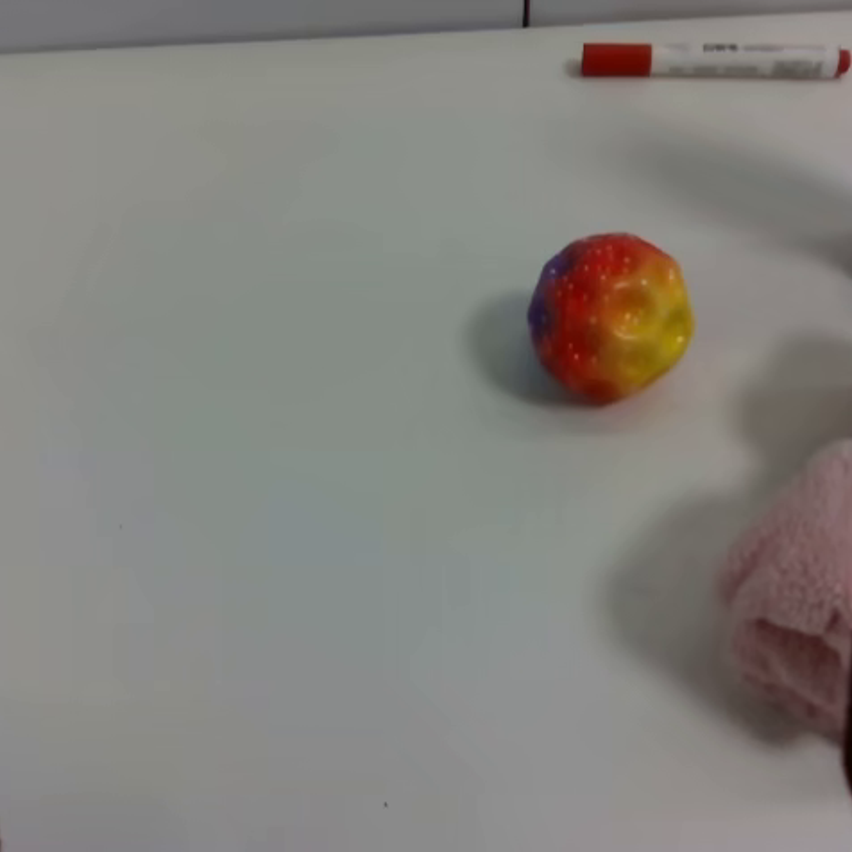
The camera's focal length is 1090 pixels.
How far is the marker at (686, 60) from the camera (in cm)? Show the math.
Physical size ≈ 14.7 cm
Opposite edges: (580, 60), (849, 62)
Size in the image = √((849 − 580)² + (62 − 60)²) = 269 px
Depth = focal length × physical size ÷ size in the image = 1090 × 14.7 ÷ 269 = 59.6 cm
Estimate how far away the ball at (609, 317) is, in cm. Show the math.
Physical size ≈ 6.7 cm
Opposite edges: (583, 238), (635, 393)
Size in the image = √((635 − 583)² + (393 − 238)²) = 163 px
Depth = focal length × physical size ÷ size in the image = 1090 × 6.7 ÷ 163 = 44.8 cm
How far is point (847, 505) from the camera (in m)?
0.359
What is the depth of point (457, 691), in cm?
38.1
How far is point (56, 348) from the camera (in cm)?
50.6
